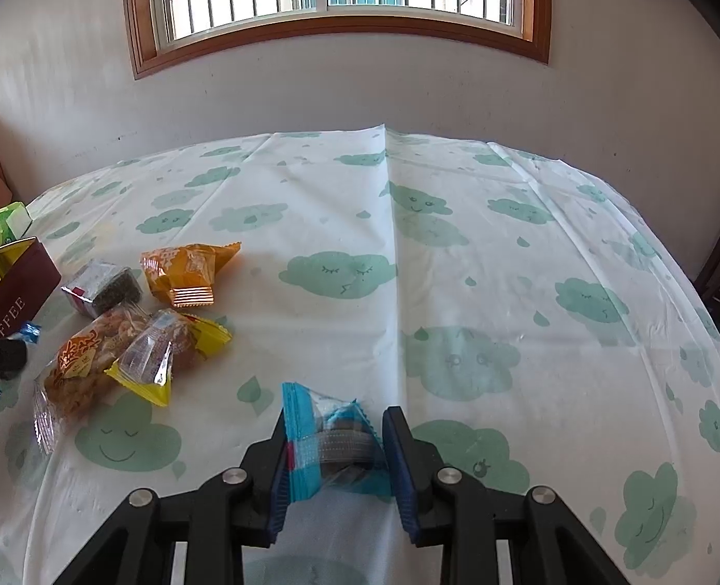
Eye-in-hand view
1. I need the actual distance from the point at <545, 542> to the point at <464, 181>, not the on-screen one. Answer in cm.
approx. 32.9 cm
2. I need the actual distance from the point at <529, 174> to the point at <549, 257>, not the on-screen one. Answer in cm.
approx. 20.1 cm
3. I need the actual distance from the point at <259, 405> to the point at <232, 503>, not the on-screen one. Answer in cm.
approx. 7.3 cm
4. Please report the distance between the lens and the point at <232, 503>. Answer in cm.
approx. 5.8 cm
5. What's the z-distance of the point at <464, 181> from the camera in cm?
approx. 31.5 cm
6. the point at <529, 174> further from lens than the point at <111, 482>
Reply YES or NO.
YES
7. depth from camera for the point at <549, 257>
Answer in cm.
approx. 22.1 cm
